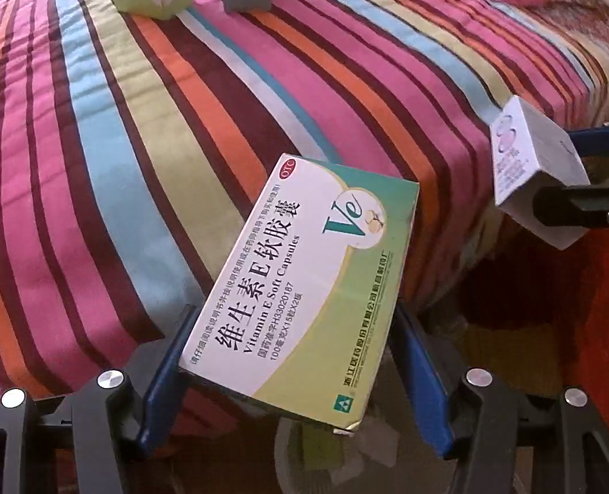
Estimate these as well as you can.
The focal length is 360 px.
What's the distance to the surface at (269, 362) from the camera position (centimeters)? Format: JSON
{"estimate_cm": 8.8}
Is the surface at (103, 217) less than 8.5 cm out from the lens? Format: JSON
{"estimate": false}
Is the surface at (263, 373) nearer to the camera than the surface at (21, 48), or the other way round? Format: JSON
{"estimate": "surface at (263, 373)"}
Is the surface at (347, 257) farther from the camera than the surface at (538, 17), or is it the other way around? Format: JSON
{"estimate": "surface at (538, 17)"}
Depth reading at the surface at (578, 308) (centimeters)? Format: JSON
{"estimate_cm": 27.2}
